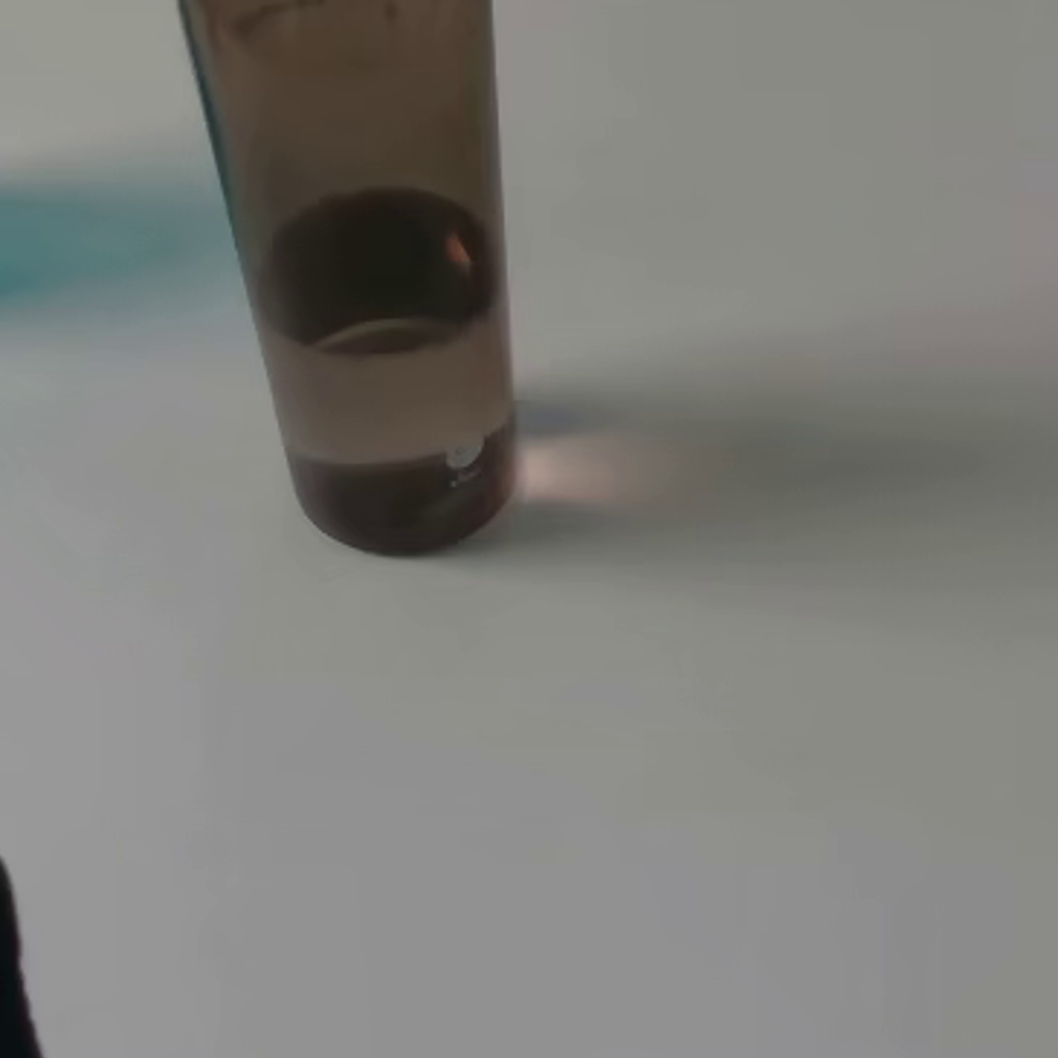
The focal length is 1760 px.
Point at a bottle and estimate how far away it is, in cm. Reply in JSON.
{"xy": [352, 189], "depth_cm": 35.9}
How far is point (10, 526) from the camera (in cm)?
45.8
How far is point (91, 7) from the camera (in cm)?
61.0
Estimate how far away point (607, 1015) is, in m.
0.379
